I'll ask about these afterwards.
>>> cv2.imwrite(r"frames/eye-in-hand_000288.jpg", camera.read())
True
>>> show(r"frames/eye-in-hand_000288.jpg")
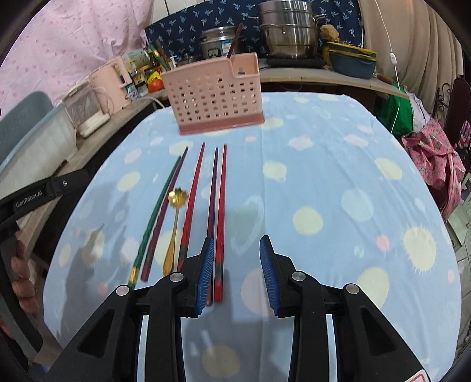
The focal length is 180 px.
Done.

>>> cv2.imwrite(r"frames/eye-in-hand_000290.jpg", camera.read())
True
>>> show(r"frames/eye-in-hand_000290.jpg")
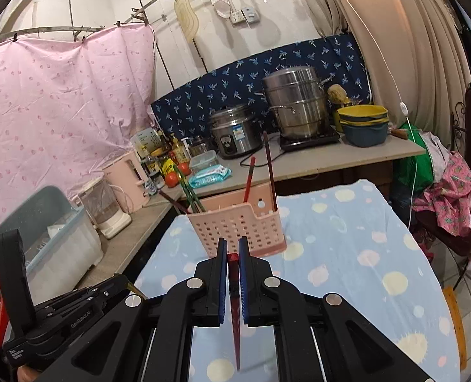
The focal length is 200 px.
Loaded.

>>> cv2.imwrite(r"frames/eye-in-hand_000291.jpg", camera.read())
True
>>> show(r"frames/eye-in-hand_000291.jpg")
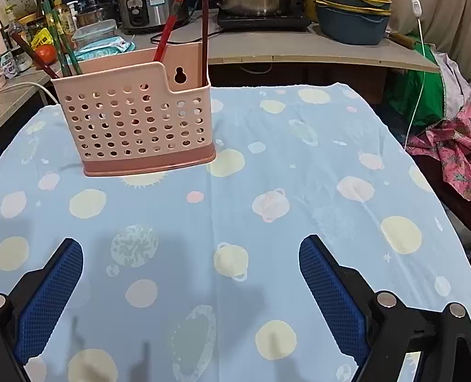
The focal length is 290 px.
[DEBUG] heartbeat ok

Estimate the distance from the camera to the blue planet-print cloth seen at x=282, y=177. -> It's 350 millimetres away.
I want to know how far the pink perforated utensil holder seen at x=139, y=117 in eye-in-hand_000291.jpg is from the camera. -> Estimated at 310 millimetres.
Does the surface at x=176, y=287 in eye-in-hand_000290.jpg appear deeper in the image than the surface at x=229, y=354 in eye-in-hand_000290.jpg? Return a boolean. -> false
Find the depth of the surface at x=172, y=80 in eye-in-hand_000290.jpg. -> Estimated at 1244 millimetres.
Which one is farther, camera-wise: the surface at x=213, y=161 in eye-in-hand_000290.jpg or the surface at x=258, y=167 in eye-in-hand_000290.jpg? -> The farther one is the surface at x=213, y=161 in eye-in-hand_000290.jpg.
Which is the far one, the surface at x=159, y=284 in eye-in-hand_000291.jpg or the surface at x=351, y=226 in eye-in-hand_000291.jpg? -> The surface at x=351, y=226 in eye-in-hand_000291.jpg is deeper.
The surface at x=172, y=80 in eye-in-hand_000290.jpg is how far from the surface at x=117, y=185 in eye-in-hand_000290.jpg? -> It's about 935 millimetres.
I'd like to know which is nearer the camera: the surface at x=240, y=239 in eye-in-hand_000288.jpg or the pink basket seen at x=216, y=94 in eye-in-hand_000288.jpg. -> It looks like the surface at x=240, y=239 in eye-in-hand_000288.jpg is nearer.
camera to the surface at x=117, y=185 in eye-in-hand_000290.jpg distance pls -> Maybe 742 millimetres.
